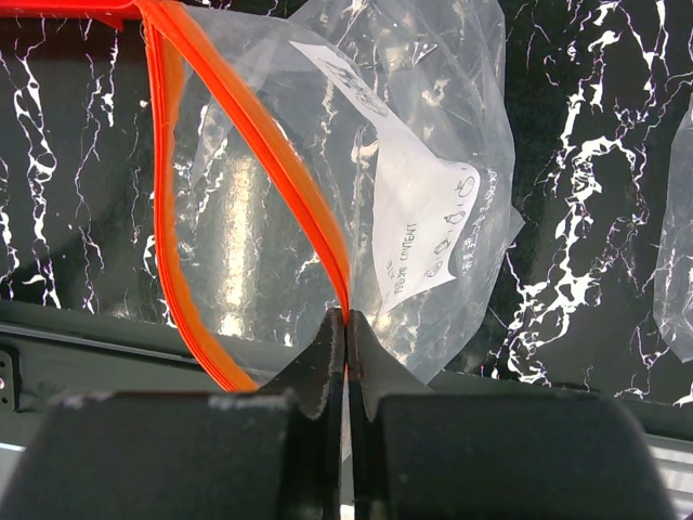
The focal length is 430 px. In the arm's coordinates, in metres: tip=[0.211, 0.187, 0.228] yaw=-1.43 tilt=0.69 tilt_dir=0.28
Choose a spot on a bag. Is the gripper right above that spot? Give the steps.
Bag: pixel (675, 259)
Spot straight below the gripper: (377, 239)
Gap right in the image ≈ 0.244 m
Gap up in the image ≈ -0.014 m
Image right, in the arm's axes = (cos(yaw), sin(yaw)) = (cos(-1.43), sin(-1.43)) = (0.140, -0.990)
Image up, in the arm's axes = (-sin(yaw), cos(yaw)) = (0.990, 0.140)
Move = gap right * image right + gap up * image up = 0.244 * (0.140, -0.990) + (-0.014) * (0.990, 0.140) = (0.020, -0.244) m
Goal = tip + move = (0.211, 0.187) + (0.020, -0.244) = (0.231, -0.057) m
Length of the move = sqrt(0.020^2 + (-0.244)^2) = 0.245 m
Lined up (within 0.02 m)? 0.245 >= 0.02, so no
